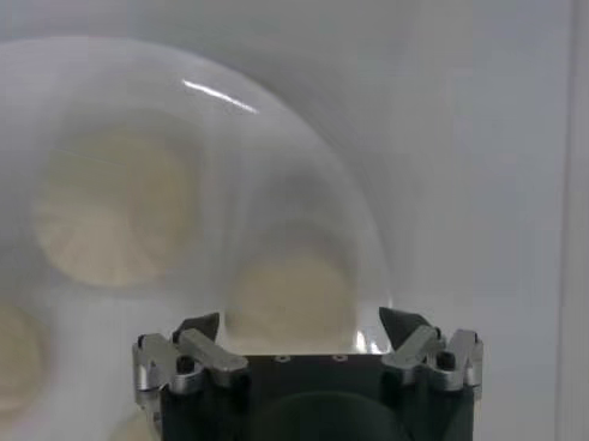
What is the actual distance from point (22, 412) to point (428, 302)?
258 mm

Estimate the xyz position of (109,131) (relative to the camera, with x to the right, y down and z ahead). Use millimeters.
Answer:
(-100, -48, 211)

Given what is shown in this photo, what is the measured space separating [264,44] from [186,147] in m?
0.083

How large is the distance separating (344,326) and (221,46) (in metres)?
0.189

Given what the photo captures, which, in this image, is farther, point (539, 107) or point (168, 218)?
point (539, 107)

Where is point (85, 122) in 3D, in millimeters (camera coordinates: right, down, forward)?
(-111, -52, 206)

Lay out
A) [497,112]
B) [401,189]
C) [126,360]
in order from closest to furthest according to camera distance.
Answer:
[126,360], [401,189], [497,112]

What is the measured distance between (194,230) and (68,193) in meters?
0.069

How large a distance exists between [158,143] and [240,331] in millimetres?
121

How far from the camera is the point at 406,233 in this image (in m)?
0.280

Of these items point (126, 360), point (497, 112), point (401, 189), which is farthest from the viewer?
point (497, 112)

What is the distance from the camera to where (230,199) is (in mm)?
234

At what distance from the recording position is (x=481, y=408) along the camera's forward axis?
0.305 metres

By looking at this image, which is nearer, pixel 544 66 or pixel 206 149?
pixel 206 149

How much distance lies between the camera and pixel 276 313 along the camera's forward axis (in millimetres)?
241

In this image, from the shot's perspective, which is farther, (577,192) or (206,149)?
(577,192)

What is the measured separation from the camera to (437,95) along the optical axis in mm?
289

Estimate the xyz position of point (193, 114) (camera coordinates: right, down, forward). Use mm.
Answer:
(-57, -60, 222)

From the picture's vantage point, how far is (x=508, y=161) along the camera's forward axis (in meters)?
0.310

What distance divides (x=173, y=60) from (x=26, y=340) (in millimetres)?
167

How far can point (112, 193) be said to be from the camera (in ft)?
0.700

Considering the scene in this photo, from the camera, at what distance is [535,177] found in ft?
1.050

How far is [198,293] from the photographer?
230 mm
